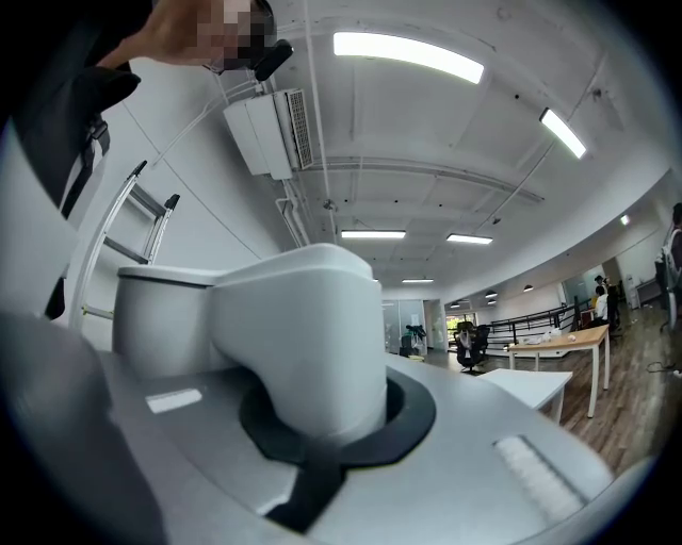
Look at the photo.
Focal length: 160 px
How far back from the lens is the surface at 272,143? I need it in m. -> 1.289 meters.
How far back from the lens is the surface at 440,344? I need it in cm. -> 574.6 centimeters.
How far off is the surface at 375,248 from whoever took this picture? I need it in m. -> 5.061 meters.
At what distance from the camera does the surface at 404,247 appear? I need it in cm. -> 494.2 centimeters.
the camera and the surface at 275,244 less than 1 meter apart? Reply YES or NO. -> NO.
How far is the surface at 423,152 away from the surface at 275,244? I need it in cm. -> 282.4 centimeters.
